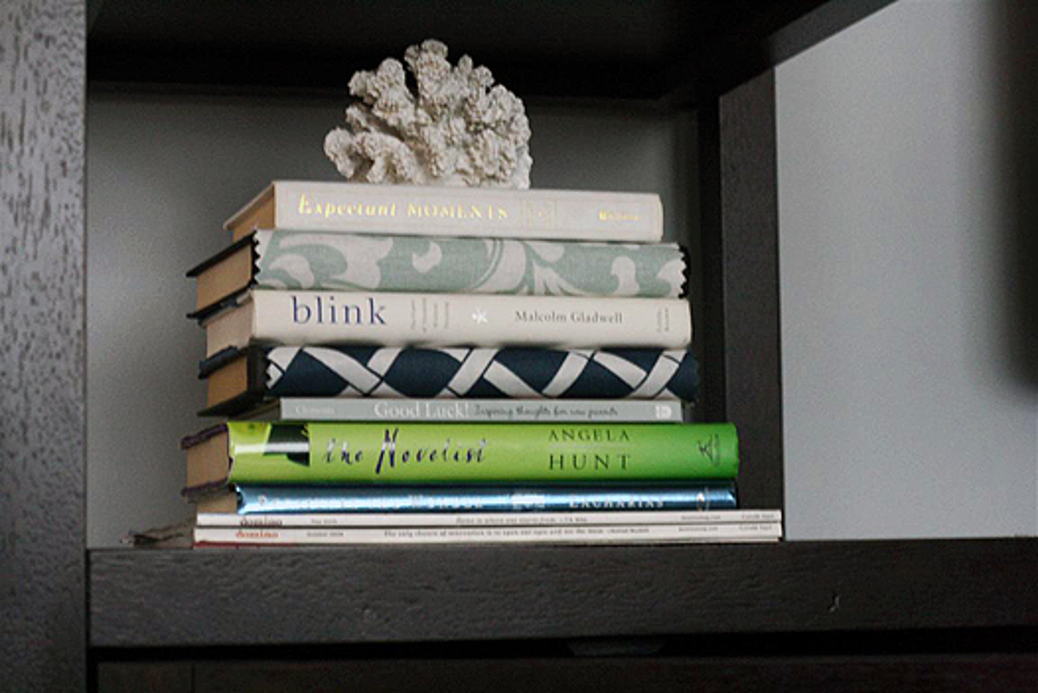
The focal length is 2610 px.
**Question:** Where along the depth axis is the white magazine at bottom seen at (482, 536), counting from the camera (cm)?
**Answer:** approximately 120.3 centimeters

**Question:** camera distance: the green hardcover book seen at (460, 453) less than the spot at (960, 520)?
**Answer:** yep

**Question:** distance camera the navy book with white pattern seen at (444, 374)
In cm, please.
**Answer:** approximately 124.2 centimeters

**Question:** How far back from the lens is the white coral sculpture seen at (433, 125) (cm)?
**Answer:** approximately 136.0 centimeters

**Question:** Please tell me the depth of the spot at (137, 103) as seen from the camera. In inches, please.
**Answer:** approximately 59.2 inches

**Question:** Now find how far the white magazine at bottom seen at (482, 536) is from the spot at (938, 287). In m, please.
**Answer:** approximately 0.539 meters

